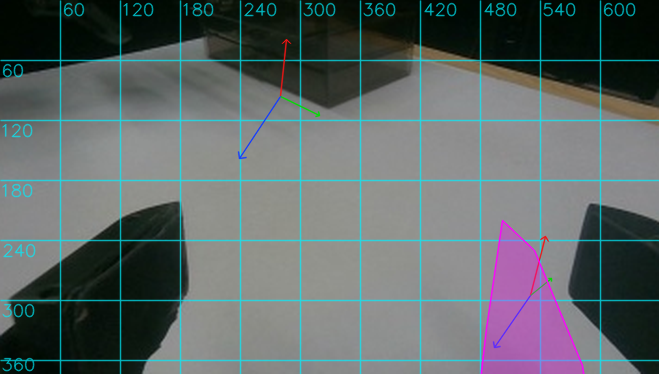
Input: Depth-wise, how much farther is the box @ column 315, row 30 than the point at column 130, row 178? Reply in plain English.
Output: The box @ column 315, row 30 is more remote from the camera than the point at column 130, row 178 by 5.9 cm.
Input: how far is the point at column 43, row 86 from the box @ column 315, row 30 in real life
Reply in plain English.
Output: The segment joining the box @ column 315, row 30 and the point at column 43, row 86 has a length of 32.7 cm.
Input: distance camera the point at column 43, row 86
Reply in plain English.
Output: In this image, the depth of the point at column 43, row 86 is roughly 46.0 cm.
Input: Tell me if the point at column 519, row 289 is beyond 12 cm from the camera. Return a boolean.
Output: true
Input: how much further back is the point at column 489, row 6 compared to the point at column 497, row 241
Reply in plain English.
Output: The range offset of the point at column 489, row 6 beyond the point at column 497, row 241 is 125.6 cm.
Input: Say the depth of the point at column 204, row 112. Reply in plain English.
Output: The point at column 204, row 112 has a depth from the camera of 39.3 cm.
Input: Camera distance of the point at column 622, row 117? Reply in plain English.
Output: Relative to the camera, the point at column 622, row 117 sits at a depth of 36.9 cm.
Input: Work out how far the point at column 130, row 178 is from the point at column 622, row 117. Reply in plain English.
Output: From the point at column 130, row 178 to the point at column 622, row 117 it is 43.1 cm.
